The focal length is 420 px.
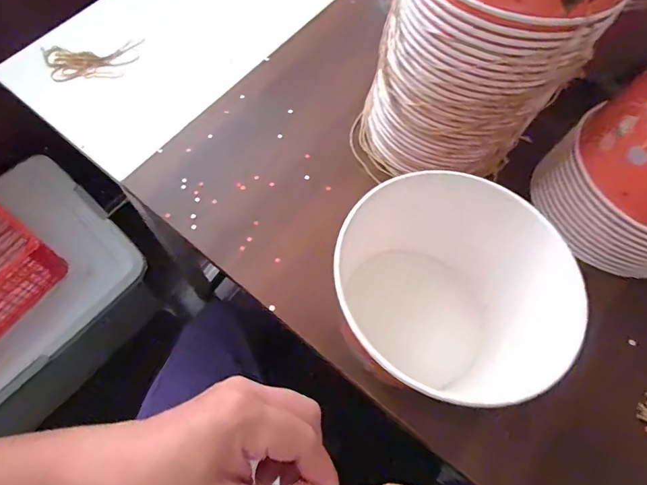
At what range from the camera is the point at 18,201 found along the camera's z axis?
0.92 metres

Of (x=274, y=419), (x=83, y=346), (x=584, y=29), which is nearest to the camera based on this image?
(x=274, y=419)

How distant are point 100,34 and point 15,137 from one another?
425 millimetres

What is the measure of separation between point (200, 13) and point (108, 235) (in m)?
0.49

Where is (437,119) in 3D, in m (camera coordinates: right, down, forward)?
(0.105, -0.117, 0.396)

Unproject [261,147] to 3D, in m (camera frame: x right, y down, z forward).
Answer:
(-0.077, -0.117, 0.495)

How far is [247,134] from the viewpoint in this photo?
504 mm

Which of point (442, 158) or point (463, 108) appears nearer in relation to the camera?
point (463, 108)

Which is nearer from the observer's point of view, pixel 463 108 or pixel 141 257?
pixel 463 108

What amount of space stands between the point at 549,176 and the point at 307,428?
37.9cm

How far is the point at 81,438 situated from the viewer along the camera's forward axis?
0.25 metres

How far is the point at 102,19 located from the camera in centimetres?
60.1

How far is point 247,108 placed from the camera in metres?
0.52

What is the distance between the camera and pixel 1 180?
2.918 feet

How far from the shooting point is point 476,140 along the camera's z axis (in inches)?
16.38

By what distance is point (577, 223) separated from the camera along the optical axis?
462 mm

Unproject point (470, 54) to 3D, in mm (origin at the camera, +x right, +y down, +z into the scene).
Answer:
(114, -149, 330)

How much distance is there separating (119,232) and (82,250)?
94mm

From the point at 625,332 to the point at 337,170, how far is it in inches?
12.69

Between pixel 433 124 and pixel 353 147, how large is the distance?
0.391 ft

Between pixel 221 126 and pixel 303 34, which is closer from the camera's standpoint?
pixel 221 126

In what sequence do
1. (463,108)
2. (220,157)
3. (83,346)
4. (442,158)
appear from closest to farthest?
(463,108)
(442,158)
(220,157)
(83,346)

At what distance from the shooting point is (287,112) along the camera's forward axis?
519mm
